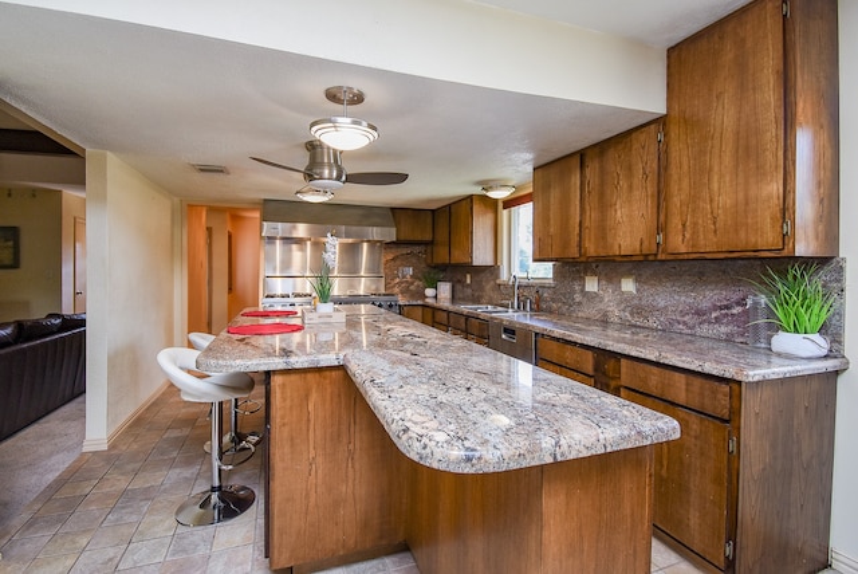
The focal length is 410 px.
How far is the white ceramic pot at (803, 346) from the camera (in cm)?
171.7
